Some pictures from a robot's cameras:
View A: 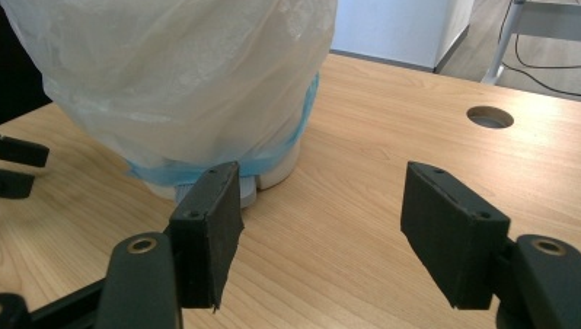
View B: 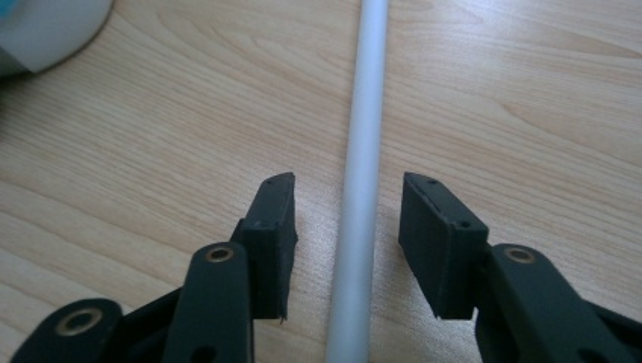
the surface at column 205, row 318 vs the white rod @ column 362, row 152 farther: the white rod @ column 362, row 152
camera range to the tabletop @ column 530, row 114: 137mm
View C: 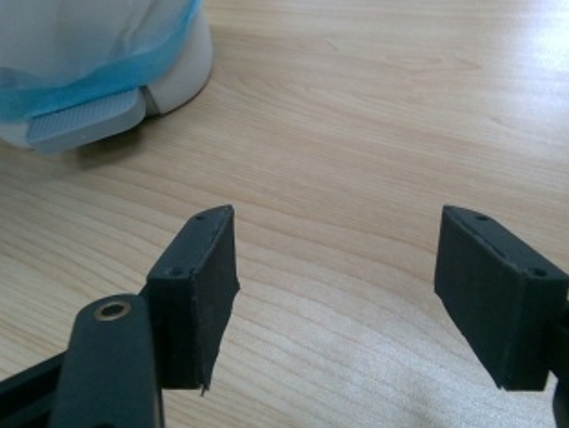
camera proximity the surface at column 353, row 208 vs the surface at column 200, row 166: the surface at column 353, row 208
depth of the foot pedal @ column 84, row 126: 226mm
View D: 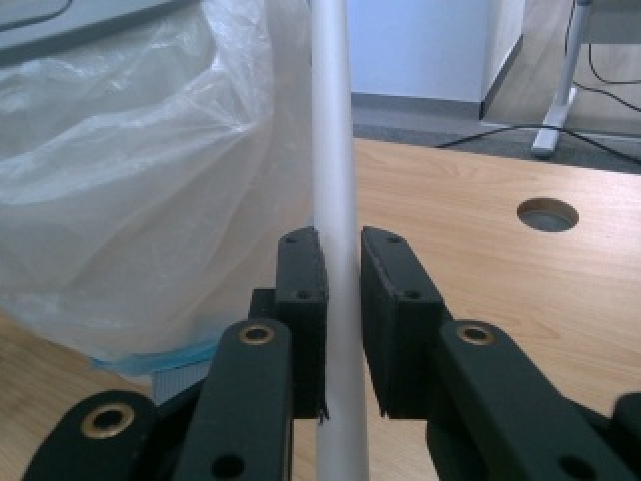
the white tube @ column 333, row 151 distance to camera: 119mm
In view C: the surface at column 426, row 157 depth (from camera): 206mm
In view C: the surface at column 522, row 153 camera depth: 195mm
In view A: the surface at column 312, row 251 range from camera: 250mm
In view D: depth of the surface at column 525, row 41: 2236mm
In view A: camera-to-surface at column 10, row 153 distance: 321mm
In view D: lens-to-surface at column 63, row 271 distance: 187mm
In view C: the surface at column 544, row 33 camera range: 258mm
